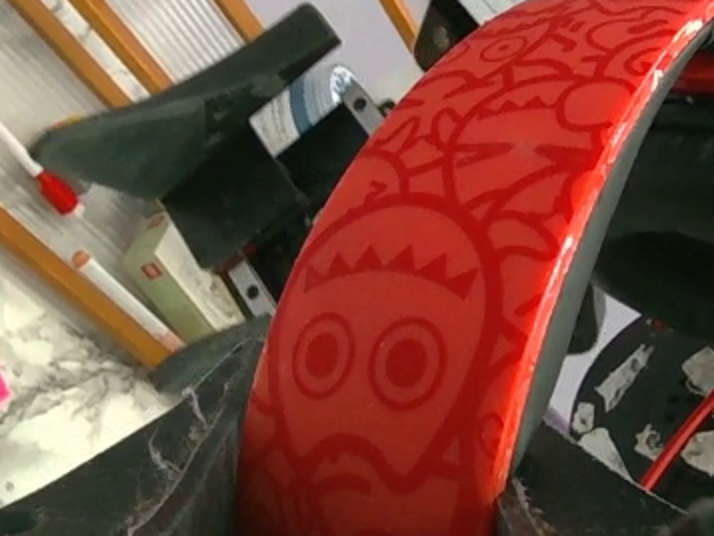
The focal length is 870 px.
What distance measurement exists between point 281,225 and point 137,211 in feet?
1.178

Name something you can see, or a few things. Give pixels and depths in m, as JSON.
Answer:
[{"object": "patterned red headband", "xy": [411, 339], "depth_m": 0.094}]

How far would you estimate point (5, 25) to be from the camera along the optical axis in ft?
2.042

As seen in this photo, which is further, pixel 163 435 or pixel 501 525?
pixel 163 435

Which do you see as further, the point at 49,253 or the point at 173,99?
the point at 49,253

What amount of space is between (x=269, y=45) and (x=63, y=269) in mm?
317

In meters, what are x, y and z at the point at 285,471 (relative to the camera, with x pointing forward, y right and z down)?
(0.097, -0.008, 0.023)

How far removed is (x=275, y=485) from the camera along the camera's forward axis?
0.322 ft

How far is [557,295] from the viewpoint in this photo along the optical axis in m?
0.090

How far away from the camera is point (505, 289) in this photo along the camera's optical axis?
91mm

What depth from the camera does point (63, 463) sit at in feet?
1.904

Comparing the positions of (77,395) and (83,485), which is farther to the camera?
(77,395)

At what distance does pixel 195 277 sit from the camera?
662 mm

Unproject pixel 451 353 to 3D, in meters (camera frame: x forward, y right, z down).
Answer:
(0.091, 0.010, 0.009)

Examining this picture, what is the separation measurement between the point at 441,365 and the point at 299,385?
17 mm

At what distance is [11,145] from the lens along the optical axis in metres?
0.580

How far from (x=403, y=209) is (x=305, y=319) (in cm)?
1.7

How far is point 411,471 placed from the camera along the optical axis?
0.090 meters
